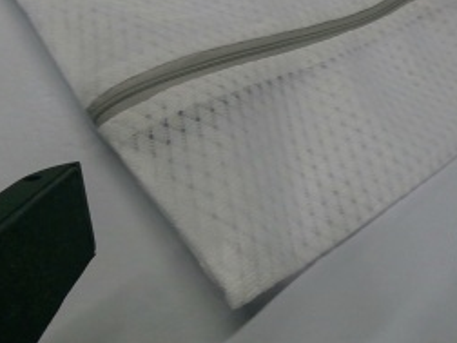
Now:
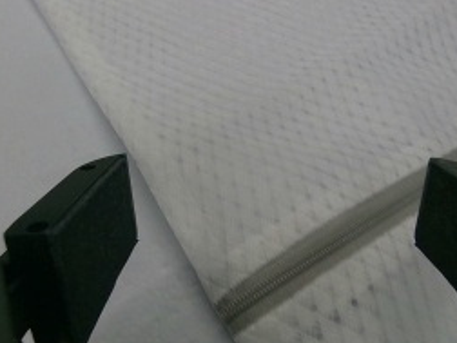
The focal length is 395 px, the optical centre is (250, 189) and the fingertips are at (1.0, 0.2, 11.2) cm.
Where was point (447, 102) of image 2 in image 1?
[294, 0]
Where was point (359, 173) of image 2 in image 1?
[214, 30]
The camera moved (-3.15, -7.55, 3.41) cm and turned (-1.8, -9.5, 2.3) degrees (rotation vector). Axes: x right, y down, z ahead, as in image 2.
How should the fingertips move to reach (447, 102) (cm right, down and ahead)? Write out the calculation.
Match in image 1: (294, 0)
Lens distortion: small
Corrected for the turn = (294, 0) rotated by (1.8, 9.5, -2.3) degrees = (355, -25)
Shift in y = -25 - 102 = -127 px
Pixels from centre = -25 - 189 = -214 px
Depth = (focal length * move down - pixels from centre * move ahead) / shift = (395 * (-7.55) - (-214) * 3.41) / (-127) = (-2982.25 - (-729.74)) / (-127) = -2252.51 / (-127) = 17.7 cm
Right of the camera = (x - centre x) * depth / focal length = (447 - 250) * 17.7 / 395 = 8.8 cm
Down from the camera = (y - centre y) * depth / focal length = (102 - 189) * 17.7 / 395 = -3.9 cm
From the fingertips = (right, down, depth) - fingertips = (8.8, -3.9, 17.7) - (1.0, 0.2, 11.2) = (7.8, -4.1, 6.5) cm
Between the fingers? no
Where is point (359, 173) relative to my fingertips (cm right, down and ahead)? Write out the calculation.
Match in image 1: (214, 30)
Lens distortion: small
Corrected for the turn = (214, 30) rotated by (1.8, 9.5, -2.3) degrees = (273, 16)
Shift in y = 16 - 173 = -157 px
Pixels from centre = 16 - 189 = -173 px
Depth = (focal length * move down - pixels from centre * move ahead) / shift = (395 * (-7.55) - (-173) * 3.41) / (-157) = (-2982.25 - (-589.93)) / (-157) = -2392.32 / (-157) = 15.2 cm
Right of the camera = (x - centre x) * depth / focal length = (359 - 250) * 15.2 / 395 = 4.2 cm
Down from the camera = (y - centre y) * depth / focal length = (173 - 189) * 15.2 / 395 = -0.6 cm
From the fingertips = (right, down, depth) - fingertips = (4.2, -0.6, 15.2) - (1.0, 0.2, 11.2) = (3.2, -0.8, 4.0) cm
Between the fingers? no
